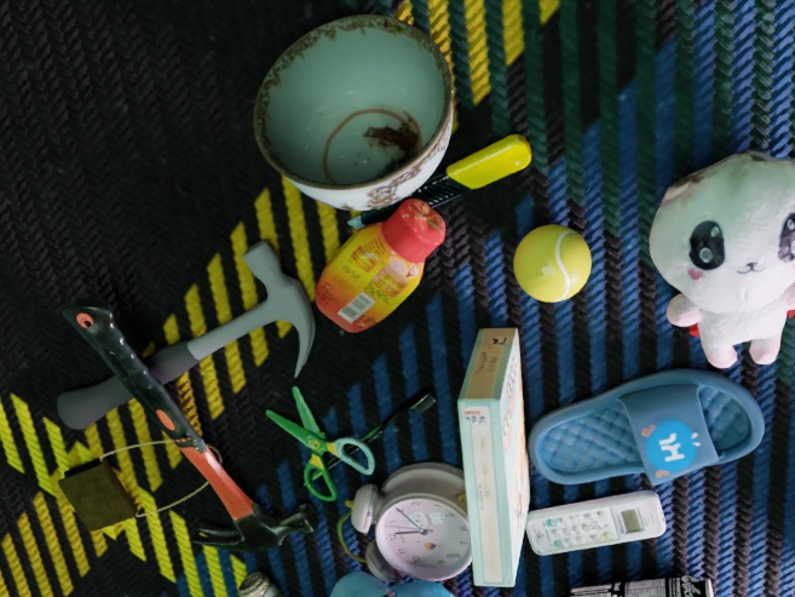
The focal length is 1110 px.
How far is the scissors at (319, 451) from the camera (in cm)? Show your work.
Edge pixels: (267, 410), (334, 502)
True size across the line of sight ≈ 11.3 cm
Apparent size = √((334 − 267)² + (502 − 410)²) = 114 px
Depth = focal length × true size ÷ apparent size = 1110 × 11.3 ÷ 114 = 110.0 cm
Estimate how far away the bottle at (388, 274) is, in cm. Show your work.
Edge pixels: (430, 205), (333, 322)
True size across the line of sight ≈ 13.4 cm
Apparent size = √((430 − 333)² + (322 − 205)²) = 152 px
Depth = focal length × true size ÷ apparent size = 1110 × 13.4 ÷ 152 = 97.9 cm
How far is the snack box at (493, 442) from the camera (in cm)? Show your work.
Edge pixels: (485, 328), (504, 587)
True size across the line of sight ≈ 23.7 cm
Apparent size = √((504 − 485)² + (587 − 328)²) = 260 px
Depth = focal length × true size ÷ apparent size = 1110 × 23.7 ÷ 260 = 101.2 cm
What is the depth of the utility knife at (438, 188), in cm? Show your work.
Edge pixels: (354, 228), (528, 141)
True size across the line of sight ≈ 16.8 cm
Apparent size = √((528 − 354)² + (228 − 141)²) = 195 px
Depth = focal length × true size ÷ apparent size = 1110 × 16.8 ÷ 195 = 95.6 cm
